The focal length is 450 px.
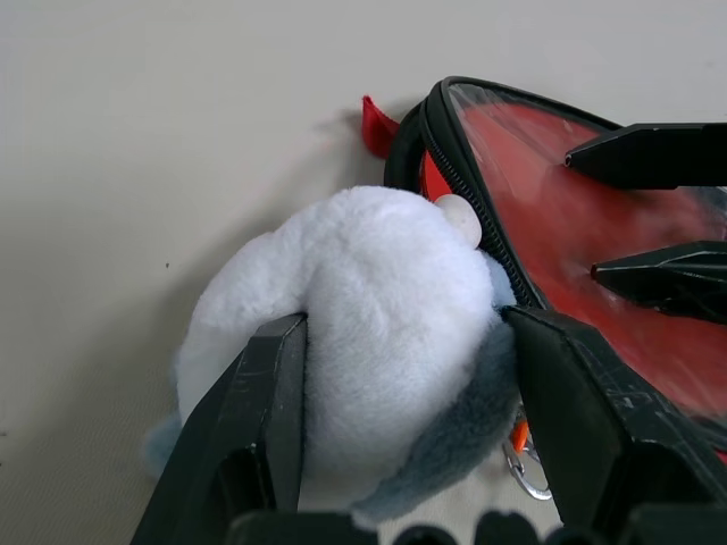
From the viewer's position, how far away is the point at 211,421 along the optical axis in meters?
0.064

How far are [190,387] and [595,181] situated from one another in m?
0.177

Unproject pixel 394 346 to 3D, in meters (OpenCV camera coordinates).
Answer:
(0.006, 0.014, 0.086)

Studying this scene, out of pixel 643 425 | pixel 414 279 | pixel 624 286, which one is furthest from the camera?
pixel 624 286

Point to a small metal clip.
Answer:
(520, 475)

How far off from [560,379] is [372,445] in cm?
3.6

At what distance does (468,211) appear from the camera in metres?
0.130

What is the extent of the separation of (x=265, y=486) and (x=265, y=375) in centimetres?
1.6

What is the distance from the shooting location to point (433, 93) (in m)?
0.172

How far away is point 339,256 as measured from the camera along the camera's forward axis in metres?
0.097

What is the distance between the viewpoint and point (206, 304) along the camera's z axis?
0.104 m

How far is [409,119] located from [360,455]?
0.445ft

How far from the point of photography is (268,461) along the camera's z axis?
2.45 inches

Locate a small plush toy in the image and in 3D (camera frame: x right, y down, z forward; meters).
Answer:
(375,341), at (0.002, 0.013, 0.087)

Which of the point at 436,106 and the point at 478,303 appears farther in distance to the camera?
the point at 436,106

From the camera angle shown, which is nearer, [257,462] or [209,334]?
[257,462]

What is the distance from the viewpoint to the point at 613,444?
62 mm

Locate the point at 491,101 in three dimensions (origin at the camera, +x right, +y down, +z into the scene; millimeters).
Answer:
(55, -75, 194)

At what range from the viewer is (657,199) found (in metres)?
0.199
